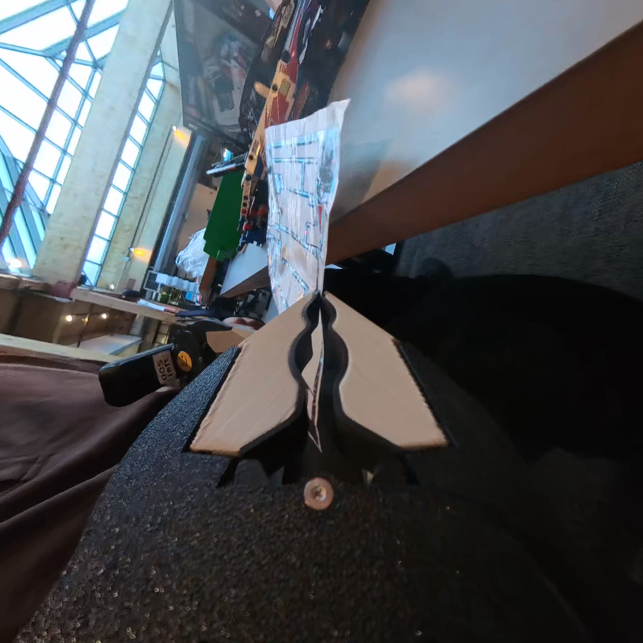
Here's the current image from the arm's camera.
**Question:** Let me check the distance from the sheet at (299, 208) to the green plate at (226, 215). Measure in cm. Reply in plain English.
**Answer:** About 76.0 centimeters, straight-line.

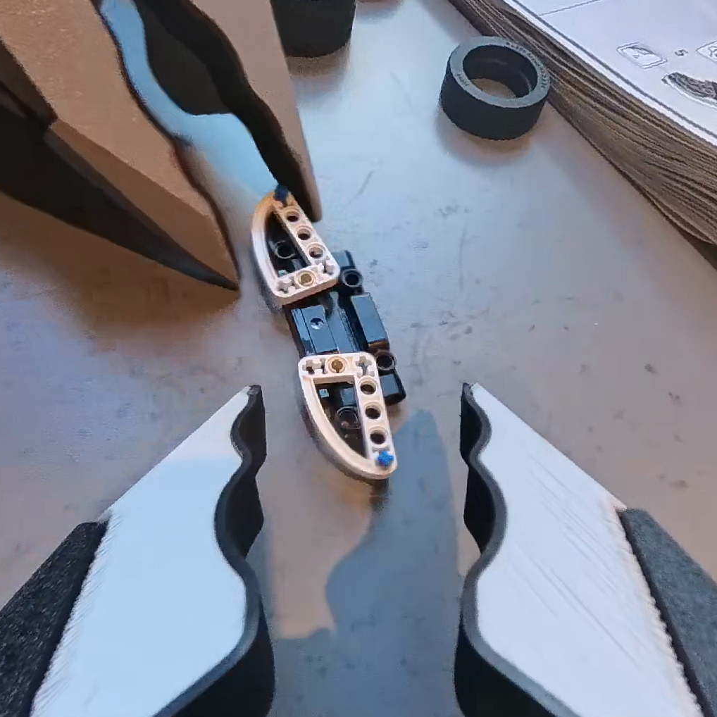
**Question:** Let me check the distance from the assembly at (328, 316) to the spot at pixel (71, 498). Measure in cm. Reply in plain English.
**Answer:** About 9.3 centimeters, straight-line.

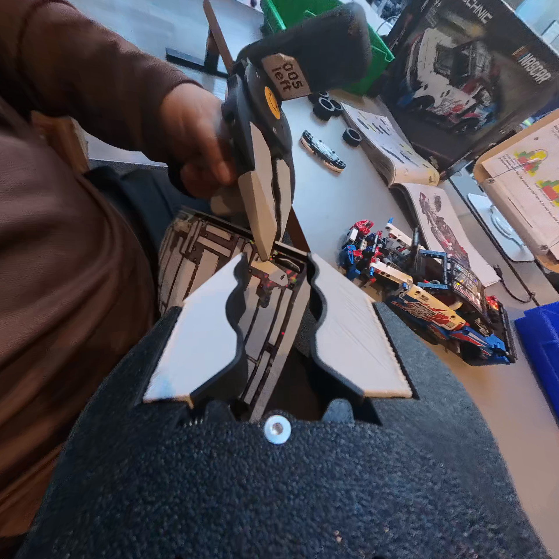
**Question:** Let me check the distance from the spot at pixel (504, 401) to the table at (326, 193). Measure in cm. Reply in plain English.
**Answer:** About 43.0 centimeters, straight-line.

